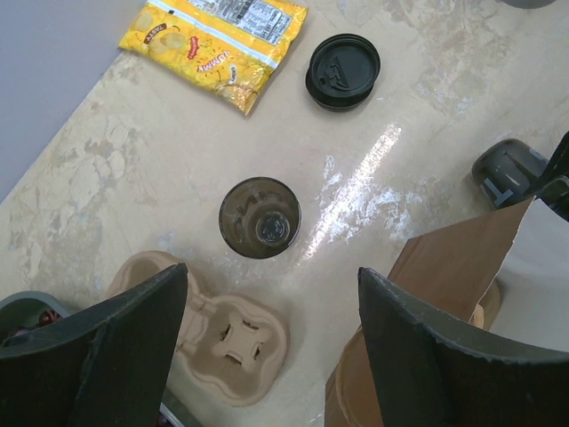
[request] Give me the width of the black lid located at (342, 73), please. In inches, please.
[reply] About 3.6 in.
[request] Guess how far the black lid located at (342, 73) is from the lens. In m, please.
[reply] About 0.463 m.
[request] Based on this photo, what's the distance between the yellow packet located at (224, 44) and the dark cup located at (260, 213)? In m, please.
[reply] About 0.245 m.
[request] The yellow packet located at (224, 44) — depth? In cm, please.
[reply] About 48.7 cm.
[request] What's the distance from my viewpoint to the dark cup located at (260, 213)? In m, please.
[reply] About 0.460 m.
